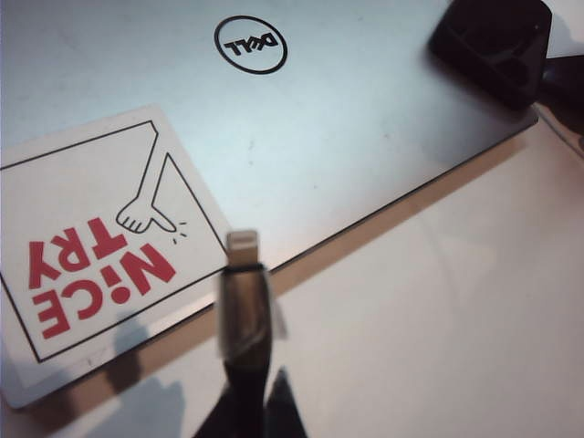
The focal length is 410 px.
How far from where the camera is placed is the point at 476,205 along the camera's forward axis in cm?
25.8

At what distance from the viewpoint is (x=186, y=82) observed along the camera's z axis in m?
0.206

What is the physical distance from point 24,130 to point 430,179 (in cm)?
19.6

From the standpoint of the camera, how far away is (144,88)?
0.647 feet

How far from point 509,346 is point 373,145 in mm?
131

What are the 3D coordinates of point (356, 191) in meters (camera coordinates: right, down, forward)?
(0.029, -0.015, 0.212)

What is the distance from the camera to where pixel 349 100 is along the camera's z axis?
23.4cm

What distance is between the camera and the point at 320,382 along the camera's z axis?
0.615 feet

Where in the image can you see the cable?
[245,310]

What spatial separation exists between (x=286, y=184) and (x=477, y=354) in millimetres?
133

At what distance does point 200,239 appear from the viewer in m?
0.176

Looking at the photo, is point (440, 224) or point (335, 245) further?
point (440, 224)

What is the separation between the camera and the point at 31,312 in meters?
0.147

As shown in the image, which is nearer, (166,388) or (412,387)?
(166,388)

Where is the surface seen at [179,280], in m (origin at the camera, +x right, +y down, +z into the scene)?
(-0.049, 0.024, 0.167)

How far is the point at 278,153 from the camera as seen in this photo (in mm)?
206

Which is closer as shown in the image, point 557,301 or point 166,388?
point 166,388

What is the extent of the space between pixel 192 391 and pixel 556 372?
192 millimetres
